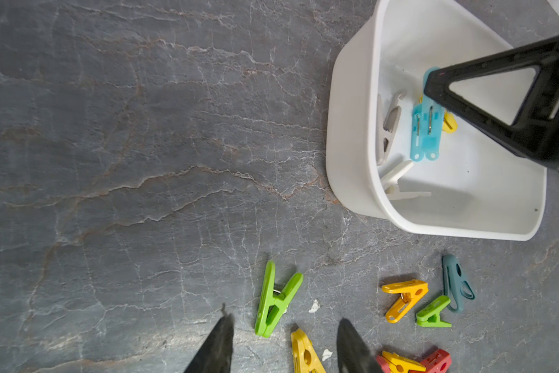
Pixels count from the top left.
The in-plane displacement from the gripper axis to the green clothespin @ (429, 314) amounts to 5.9 inches to the right and 5.0 inches down.
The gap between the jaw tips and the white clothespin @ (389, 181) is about 6.4 inches.
